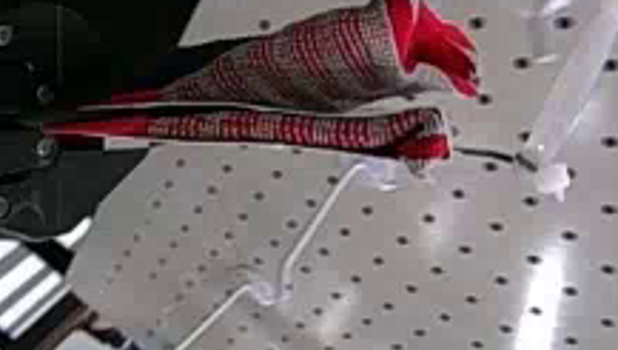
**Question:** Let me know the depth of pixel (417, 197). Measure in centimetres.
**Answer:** 36.2 centimetres

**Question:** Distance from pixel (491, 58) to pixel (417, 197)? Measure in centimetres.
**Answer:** 10.4 centimetres

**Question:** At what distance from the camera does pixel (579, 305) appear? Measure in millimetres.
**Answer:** 348 millimetres

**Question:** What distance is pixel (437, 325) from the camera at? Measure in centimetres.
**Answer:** 41.8 centimetres

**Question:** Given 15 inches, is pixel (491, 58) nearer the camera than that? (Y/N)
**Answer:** Y

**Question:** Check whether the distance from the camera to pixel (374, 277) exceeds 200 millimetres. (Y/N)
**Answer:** Y

